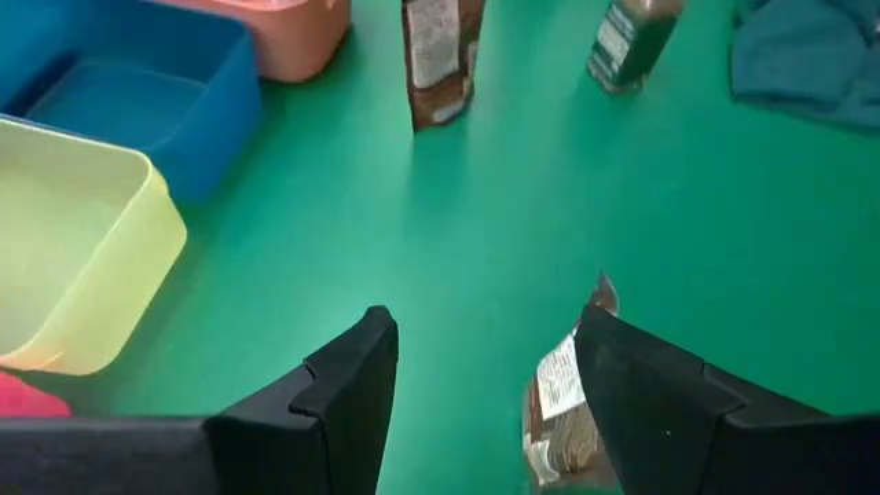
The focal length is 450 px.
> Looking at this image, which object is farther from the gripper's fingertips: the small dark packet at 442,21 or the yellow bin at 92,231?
the yellow bin
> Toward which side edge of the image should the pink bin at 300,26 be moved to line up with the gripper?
right
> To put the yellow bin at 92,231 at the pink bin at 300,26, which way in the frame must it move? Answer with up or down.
up
